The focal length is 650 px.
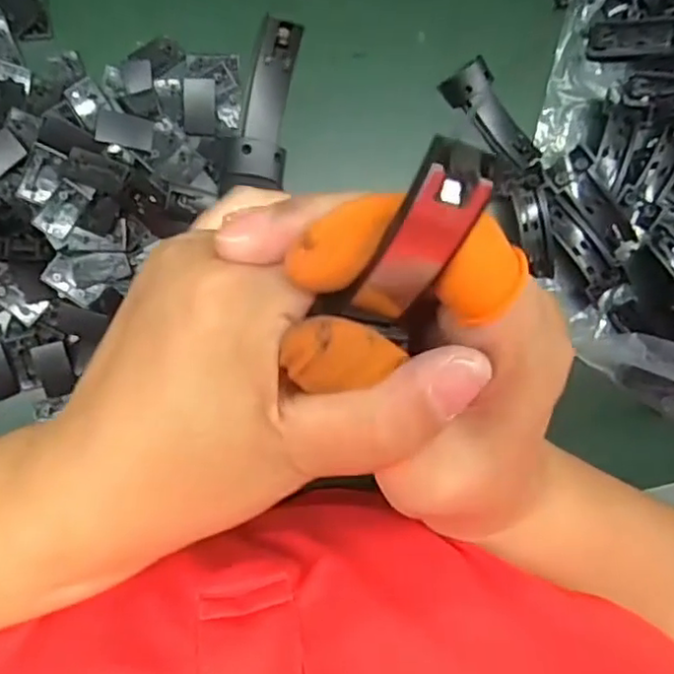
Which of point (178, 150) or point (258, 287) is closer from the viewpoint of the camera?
point (258, 287)

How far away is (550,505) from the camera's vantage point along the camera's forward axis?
0.232 m

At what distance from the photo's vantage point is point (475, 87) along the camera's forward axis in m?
0.332

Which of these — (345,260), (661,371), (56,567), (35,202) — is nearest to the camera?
(345,260)

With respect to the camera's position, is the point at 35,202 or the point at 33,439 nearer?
the point at 33,439

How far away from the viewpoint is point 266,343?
0.151 m

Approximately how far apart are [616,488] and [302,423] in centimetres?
17.5

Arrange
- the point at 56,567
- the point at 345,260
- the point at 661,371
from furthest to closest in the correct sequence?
the point at 661,371 → the point at 56,567 → the point at 345,260

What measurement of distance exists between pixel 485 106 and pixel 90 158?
0.197m

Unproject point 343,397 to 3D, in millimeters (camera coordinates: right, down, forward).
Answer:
(1, 14, 149)

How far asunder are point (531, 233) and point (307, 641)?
0.780ft

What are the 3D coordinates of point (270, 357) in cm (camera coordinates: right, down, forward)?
(-1.5, 0.5, 15.1)

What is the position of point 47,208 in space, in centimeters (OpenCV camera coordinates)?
(-13.0, -5.8, 29.4)

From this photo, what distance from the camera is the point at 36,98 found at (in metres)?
0.307

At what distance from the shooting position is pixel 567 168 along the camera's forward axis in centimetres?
35.2

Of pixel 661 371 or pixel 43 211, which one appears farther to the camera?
pixel 661 371

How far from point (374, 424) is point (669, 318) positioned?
270 mm

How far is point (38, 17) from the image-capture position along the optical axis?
0.306 metres

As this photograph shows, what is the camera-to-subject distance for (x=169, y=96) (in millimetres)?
312

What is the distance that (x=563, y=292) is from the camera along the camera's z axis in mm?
355

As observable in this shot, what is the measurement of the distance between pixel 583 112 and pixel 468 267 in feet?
0.808

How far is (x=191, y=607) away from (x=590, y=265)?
0.871ft

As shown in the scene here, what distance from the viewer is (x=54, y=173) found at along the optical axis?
0.965 feet
